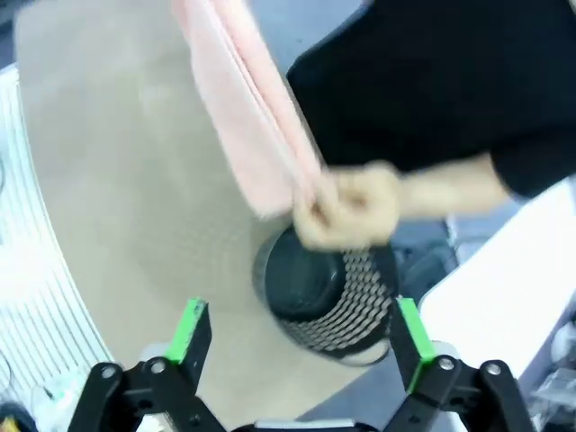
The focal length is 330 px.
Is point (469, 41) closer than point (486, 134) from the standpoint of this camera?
Yes

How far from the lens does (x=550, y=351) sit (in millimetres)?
2330

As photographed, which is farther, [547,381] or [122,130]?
[547,381]

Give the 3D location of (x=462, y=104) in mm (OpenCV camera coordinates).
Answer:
(270, -183, 436)

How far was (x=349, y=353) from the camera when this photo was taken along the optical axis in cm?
48.5

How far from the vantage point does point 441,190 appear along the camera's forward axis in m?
0.473

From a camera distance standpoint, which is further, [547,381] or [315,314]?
[547,381]

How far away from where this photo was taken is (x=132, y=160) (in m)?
0.591

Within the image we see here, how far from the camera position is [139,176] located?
0.594m

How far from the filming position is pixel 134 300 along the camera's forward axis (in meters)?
0.572

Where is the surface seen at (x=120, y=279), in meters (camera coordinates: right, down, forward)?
(-0.327, 0.111, 0.567)

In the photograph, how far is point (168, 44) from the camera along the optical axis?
0.627 m

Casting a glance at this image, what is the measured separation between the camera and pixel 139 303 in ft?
1.886

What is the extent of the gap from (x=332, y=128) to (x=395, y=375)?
66.67 inches

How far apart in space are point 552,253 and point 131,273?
1.521 meters

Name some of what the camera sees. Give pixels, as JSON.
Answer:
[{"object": "towel", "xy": [256, 135]}]

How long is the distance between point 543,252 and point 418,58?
1.100 metres

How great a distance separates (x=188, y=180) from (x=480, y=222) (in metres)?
2.241
